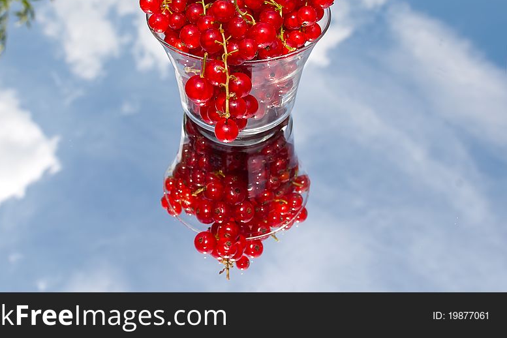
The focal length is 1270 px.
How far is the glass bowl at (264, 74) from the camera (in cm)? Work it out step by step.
Edge pixels: (150, 32), (331, 10)
Physical span ≈ 7.6 cm
Span in the image = √((331 − 150)² + (32 − 10)²) = 182 px
Depth = focal length × physical span / span in the image = 1270 × 7.6 / 182 = 53.0 cm
